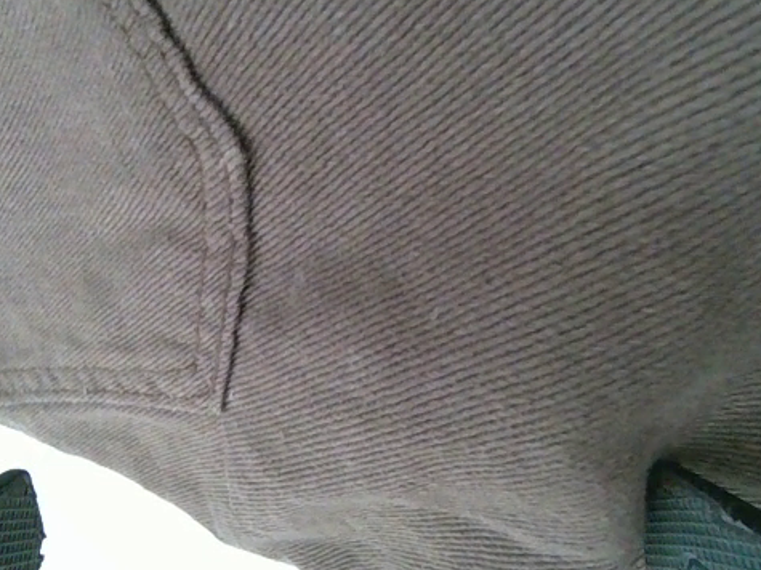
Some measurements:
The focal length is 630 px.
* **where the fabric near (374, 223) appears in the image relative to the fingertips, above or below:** above
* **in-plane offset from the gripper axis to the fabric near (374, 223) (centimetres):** right: 0.5, up: 3.8
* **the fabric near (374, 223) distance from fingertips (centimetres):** 4.3
